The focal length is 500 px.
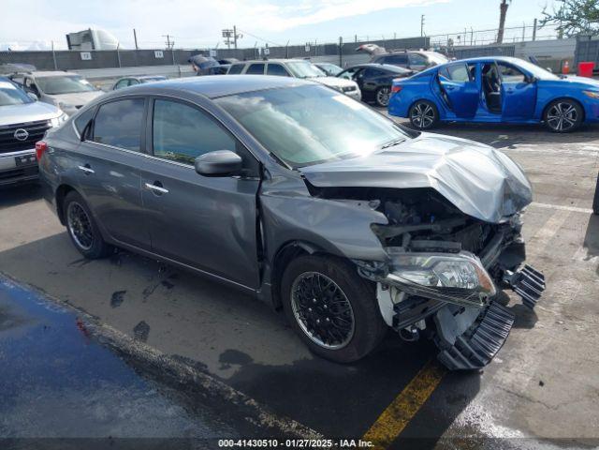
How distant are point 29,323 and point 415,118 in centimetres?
965

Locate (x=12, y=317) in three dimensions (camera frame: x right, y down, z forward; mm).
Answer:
(-2336, 751, 4066)

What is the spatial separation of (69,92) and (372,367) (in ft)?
42.3

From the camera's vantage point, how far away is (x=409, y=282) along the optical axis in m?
2.72

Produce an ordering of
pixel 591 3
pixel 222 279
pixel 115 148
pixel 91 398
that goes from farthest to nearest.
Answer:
pixel 591 3 > pixel 115 148 > pixel 222 279 > pixel 91 398

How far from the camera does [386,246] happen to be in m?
2.84

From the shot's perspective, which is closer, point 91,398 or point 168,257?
point 91,398

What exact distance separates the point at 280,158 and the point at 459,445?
1980 mm

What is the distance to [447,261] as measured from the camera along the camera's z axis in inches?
107

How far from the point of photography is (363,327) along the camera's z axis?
9.75ft

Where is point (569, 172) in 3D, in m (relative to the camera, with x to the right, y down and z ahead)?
(3.95, -0.76, 7.30)

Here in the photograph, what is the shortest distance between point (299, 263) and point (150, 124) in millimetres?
1868

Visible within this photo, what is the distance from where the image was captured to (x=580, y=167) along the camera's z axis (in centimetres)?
754

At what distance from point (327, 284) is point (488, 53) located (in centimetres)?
3033

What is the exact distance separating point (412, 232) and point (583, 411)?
1330 millimetres

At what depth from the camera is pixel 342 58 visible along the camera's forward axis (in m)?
39.5

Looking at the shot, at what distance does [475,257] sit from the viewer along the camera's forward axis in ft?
9.20

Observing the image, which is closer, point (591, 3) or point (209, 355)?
point (209, 355)

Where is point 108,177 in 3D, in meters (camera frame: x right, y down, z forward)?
(-1.68, -0.41, 4.38)

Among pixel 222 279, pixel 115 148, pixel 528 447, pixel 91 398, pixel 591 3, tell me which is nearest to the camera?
pixel 528 447

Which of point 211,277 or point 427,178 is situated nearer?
point 427,178

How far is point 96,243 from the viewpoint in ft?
16.2

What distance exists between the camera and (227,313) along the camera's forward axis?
3945 millimetres
